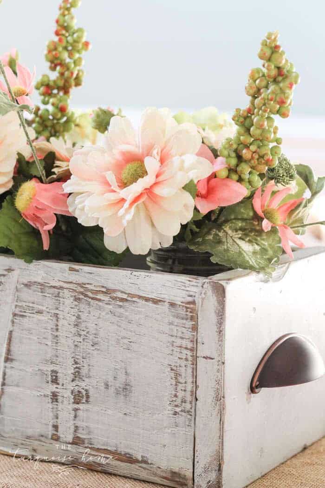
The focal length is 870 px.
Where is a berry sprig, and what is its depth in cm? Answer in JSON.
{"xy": [259, 117], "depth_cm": 65.9}
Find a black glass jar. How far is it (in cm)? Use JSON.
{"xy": [183, 261], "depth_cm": 76.8}
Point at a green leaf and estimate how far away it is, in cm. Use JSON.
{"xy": [239, 244], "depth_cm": 70.1}
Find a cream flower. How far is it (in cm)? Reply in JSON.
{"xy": [138, 181], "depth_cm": 64.6}
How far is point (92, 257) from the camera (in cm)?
75.9
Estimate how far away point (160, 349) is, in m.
0.700
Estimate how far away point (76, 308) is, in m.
0.732
